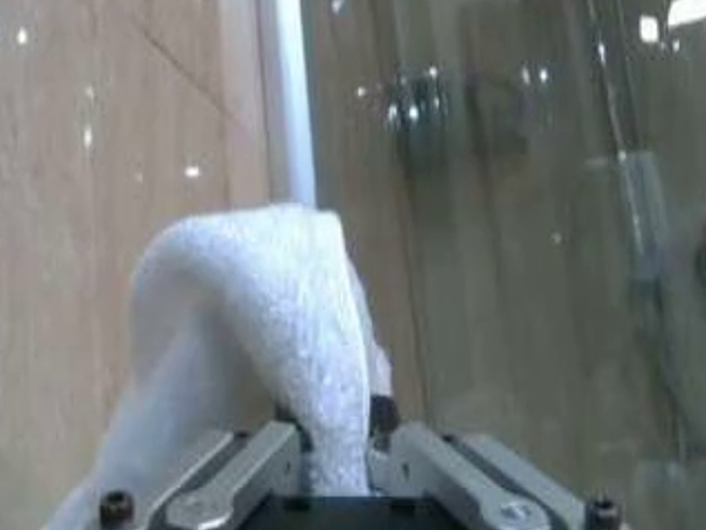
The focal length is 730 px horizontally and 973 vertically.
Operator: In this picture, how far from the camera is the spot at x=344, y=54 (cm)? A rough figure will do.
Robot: 67cm.
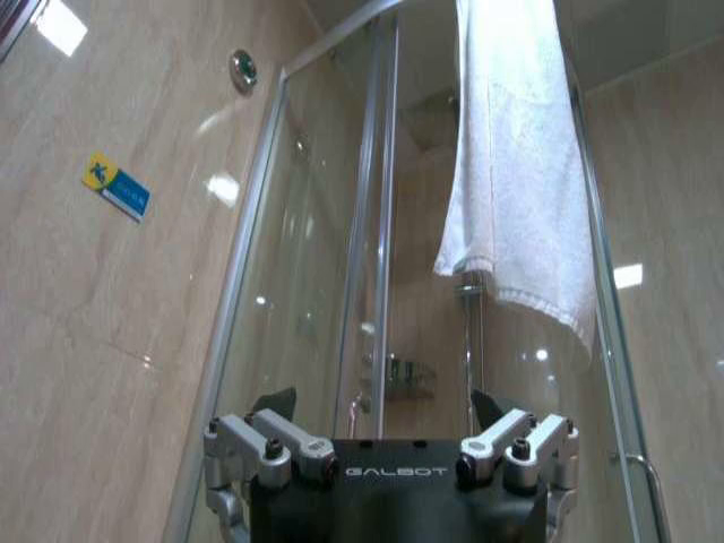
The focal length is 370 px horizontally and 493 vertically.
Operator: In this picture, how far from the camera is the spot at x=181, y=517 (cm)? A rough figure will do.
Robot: 74cm.
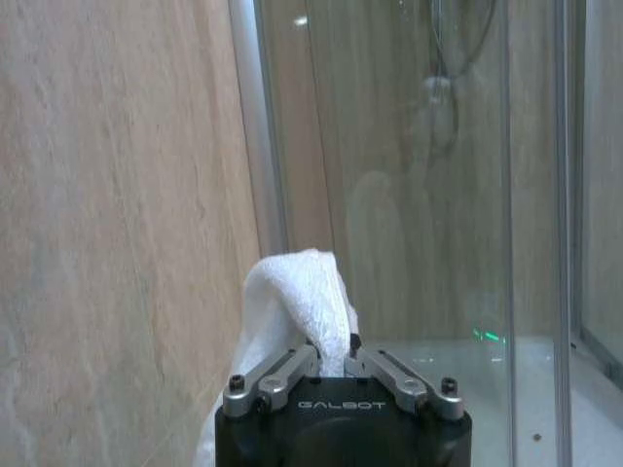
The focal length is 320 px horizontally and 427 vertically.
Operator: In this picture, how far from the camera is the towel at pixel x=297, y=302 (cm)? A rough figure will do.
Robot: 16cm.
